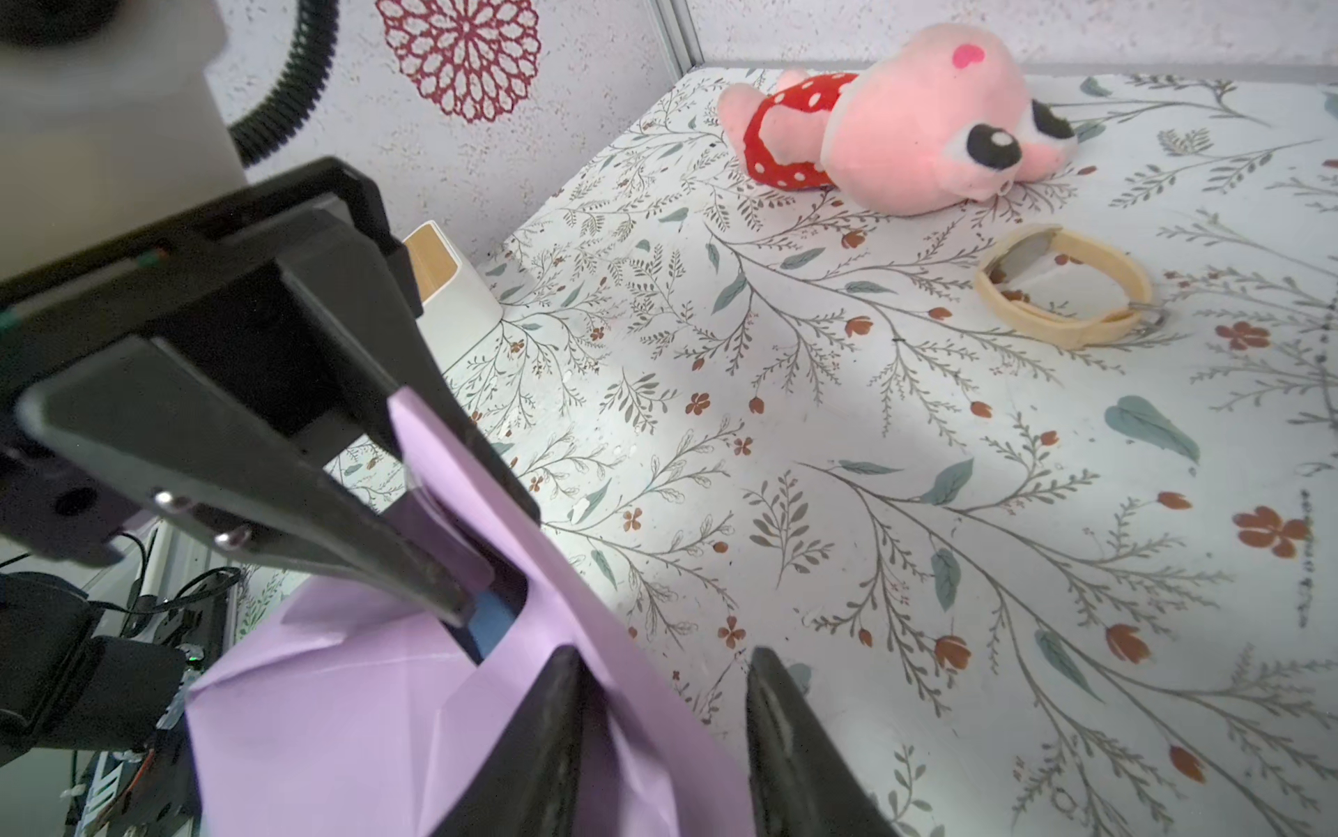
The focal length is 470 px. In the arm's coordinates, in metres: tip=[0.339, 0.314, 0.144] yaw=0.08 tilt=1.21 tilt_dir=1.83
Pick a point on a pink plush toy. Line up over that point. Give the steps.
Pink plush toy: pixel (927, 132)
Going straight down, the gripper lands at: (660, 673)
Offset right in the image ≈ 0.130 m
Offset up in the image ≈ 0.237 m
Image right, in the arm's axes = (cos(yaw), sin(yaw)) = (cos(0.08), sin(0.08)) = (0.997, 0.080)
Image up, in the arm's axes = (-sin(yaw), cos(yaw)) = (-0.080, 0.997)
Move = offset right * image right + offset up * image up = 0.130 * (0.997, 0.080) + 0.237 * (-0.080, 0.997) = (0.111, 0.247) m
New position = tip + move = (0.339, 0.314) + (0.111, 0.247) = (0.450, 0.561) m
Distance to move = sqrt(0.111^2 + 0.247^2) = 0.271 m
Lined up to begin with (within 0.02 m)? 0.271 >= 0.02, so no
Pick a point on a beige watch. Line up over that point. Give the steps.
Beige watch: pixel (1014, 254)
Going straight down, the gripper lands at: (660, 673)
Offset right in the image ≈ 0.149 m
Offset up in the image ≈ 0.178 m
Image right, in the arm's axes = (cos(yaw), sin(yaw)) = (cos(0.08), sin(0.08)) = (0.997, 0.080)
Image up, in the arm's axes = (-sin(yaw), cos(yaw)) = (-0.080, 0.997)
Move = offset right * image right + offset up * image up = 0.149 * (0.997, 0.080) + 0.178 * (-0.080, 0.997) = (0.134, 0.189) m
New position = tip + move = (0.339, 0.314) + (0.134, 0.189) = (0.473, 0.503) m
Distance to move = sqrt(0.134^2 + 0.189^2) = 0.232 m
Lined up to begin with (within 0.02 m)? 0.232 >= 0.02, so no
